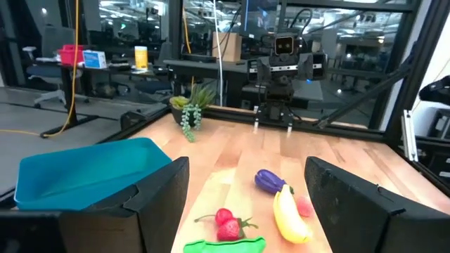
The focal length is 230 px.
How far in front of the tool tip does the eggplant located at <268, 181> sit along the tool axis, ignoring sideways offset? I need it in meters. about 0.247 m
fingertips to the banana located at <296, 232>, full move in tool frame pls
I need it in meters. right: 0.075 m, down: 0.160 m, forward: 0.123 m
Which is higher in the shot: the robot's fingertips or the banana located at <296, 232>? the robot's fingertips
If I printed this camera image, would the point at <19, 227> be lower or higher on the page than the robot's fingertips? lower
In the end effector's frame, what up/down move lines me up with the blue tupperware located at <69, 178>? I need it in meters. down: 0.148 m
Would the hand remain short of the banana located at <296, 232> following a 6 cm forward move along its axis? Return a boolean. true
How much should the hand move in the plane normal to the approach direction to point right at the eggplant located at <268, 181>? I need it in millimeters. right: 61 mm, down: 167 mm
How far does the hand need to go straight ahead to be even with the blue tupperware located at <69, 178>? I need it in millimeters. about 222 mm
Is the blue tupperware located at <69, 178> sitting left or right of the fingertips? left
